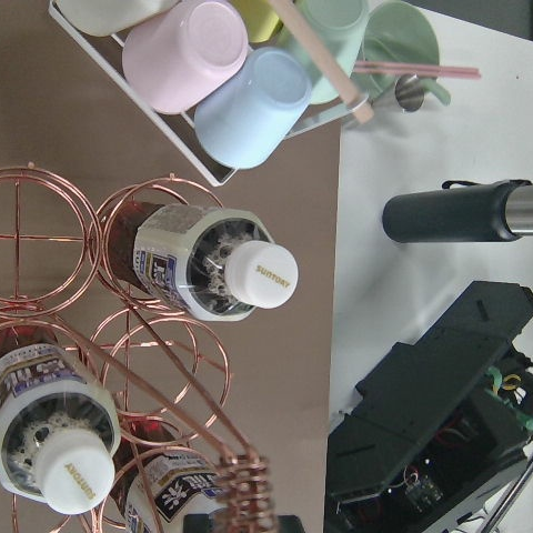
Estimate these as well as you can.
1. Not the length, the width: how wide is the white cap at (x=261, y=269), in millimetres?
37 millimetres
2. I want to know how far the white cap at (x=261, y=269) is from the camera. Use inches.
I'd estimate 10.0 inches.
